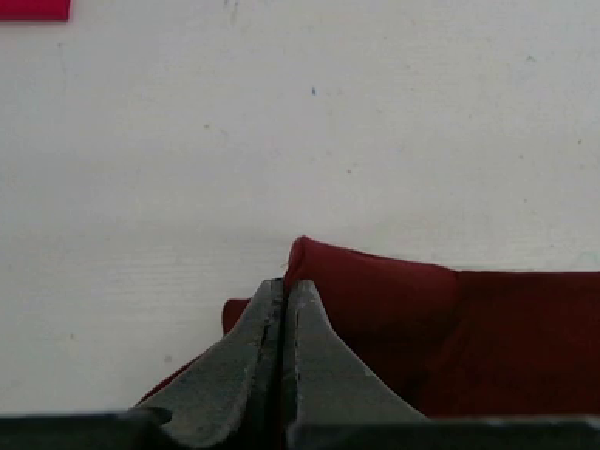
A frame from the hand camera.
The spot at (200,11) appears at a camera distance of 434mm.
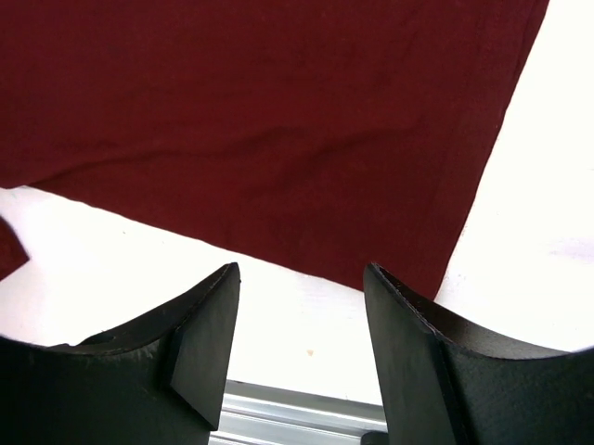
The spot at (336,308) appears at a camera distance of 243mm.
